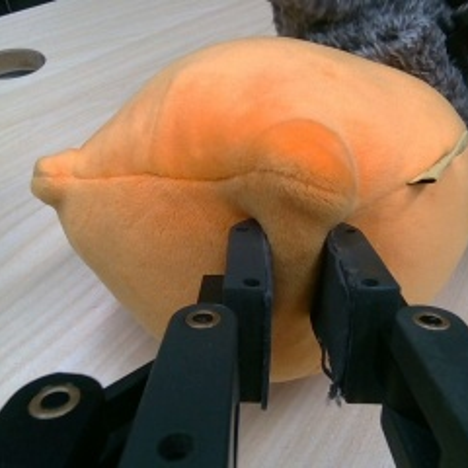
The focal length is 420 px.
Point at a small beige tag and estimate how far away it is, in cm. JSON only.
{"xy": [431, 174], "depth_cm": 10.1}
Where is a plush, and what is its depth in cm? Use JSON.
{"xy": [279, 131], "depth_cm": 8.8}
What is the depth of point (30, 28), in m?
0.358
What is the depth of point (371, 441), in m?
0.148
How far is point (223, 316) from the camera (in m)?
0.070
